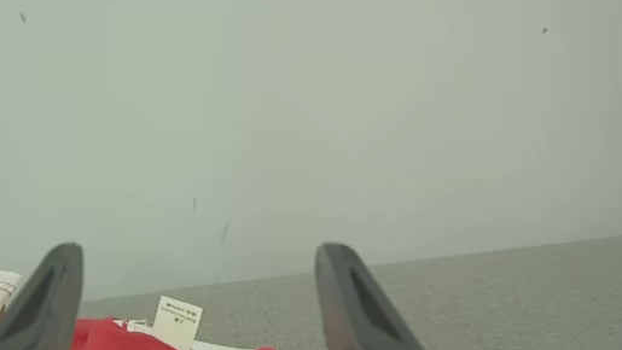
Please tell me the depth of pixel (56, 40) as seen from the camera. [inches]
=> 21.0 inches
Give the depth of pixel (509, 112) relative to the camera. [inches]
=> 28.4 inches
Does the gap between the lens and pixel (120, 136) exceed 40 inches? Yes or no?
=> No
